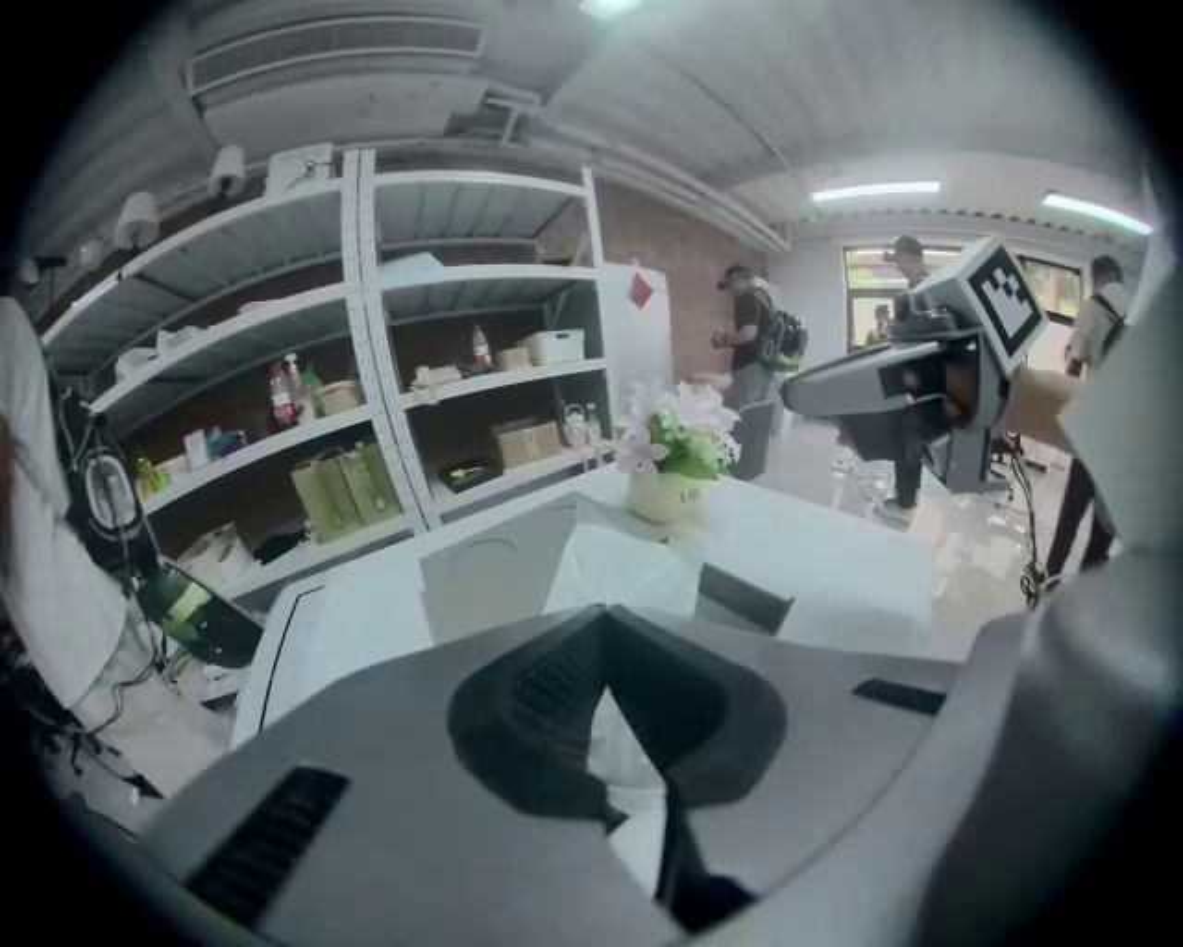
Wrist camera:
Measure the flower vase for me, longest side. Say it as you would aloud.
eleven centimetres
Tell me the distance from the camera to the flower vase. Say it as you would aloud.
thirty-nine centimetres
